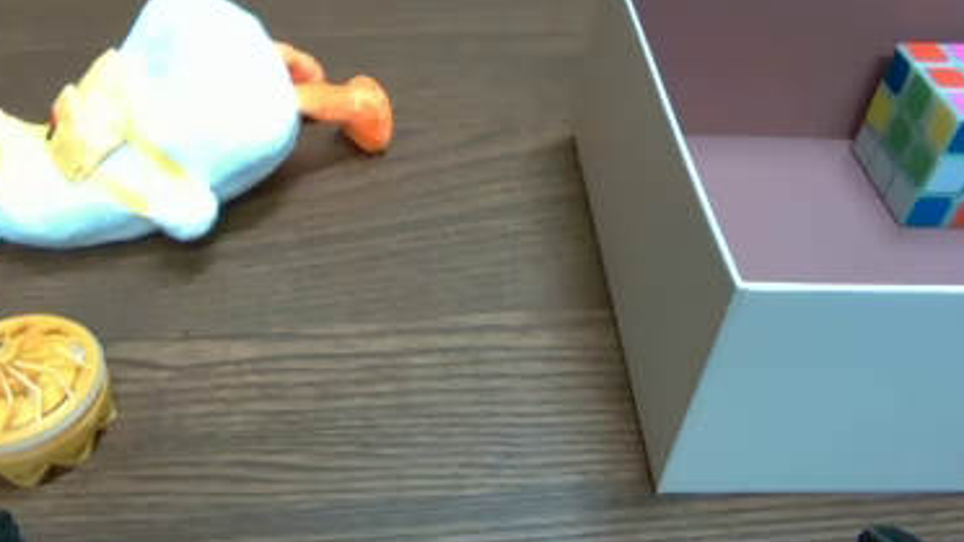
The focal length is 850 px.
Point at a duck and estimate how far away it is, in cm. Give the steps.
Position in the image: (169, 128)
Opposite edges: (121, 45), (209, 228)
Size in pixels = √((209 - 121)² + (228 - 45)²) = 203 px
Physical size ≈ 7.5 cm
Depth = focal length × physical size / size in pixels = 850 × 7.5 / 203 = 31.4 cm
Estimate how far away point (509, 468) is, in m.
0.265
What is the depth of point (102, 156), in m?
0.298
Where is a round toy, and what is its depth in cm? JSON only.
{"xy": [19, 408], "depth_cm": 24.4}
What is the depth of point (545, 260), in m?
0.334
